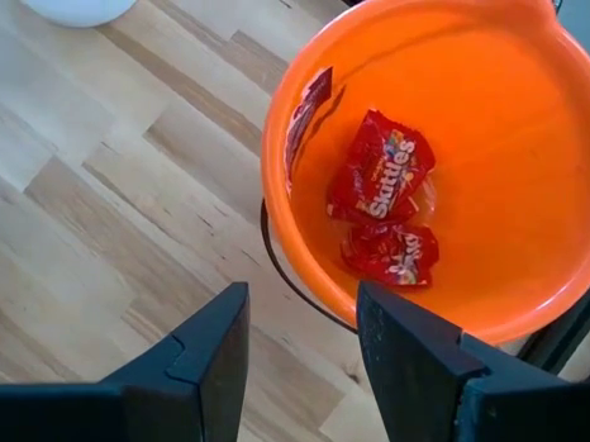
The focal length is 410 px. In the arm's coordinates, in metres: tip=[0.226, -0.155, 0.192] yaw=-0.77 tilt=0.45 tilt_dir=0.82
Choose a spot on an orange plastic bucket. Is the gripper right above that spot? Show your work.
Orange plastic bucket: at (471, 69)
Where the gripper would land: (296, 284)
Gap right in the image ≈ 0.098 m
Gap up in the image ≈ 0.114 m
Image right, in the arm's axes = (cos(yaw), sin(yaw)) = (cos(-0.77), sin(-0.77)) = (0.718, -0.696)
Image up, in the arm's axes = (-sin(yaw), cos(yaw)) = (0.696, 0.718)
Move = gap right × image right + gap up × image up = 0.098 × (0.718, -0.696) + 0.114 × (0.696, 0.718) = (0.150, 0.014) m
New position = tip + move = (0.226, -0.155) + (0.150, 0.014) = (0.376, -0.141) m
Length of the move = √(0.150² + 0.014²) = 0.151 m
Lined up (within 0.02 m)? 0.151 ≥ 0.02, so no
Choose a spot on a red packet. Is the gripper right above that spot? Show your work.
Red packet: at (390, 251)
Where the gripper would land: (296, 284)
Gap right in the image ≈ 0.070 m
Gap up in the image ≈ 0.018 m
Image right, in the arm's axes = (cos(yaw), sin(yaw)) = (cos(-0.77), sin(-0.77)) = (0.718, -0.696)
Image up, in the arm's axes = (-sin(yaw), cos(yaw)) = (0.696, 0.718)
Move = gap right × image right + gap up × image up = 0.070 × (0.718, -0.696) + 0.018 × (0.696, 0.718) = (0.063, -0.036) m
New position = tip + move = (0.226, -0.155) + (0.063, -0.036) = (0.289, -0.191) m
Length of the move = √(0.063² + (-0.036)²) = 0.073 m
Lined up (within 0.02 m)? 0.073 ≥ 0.02, so no
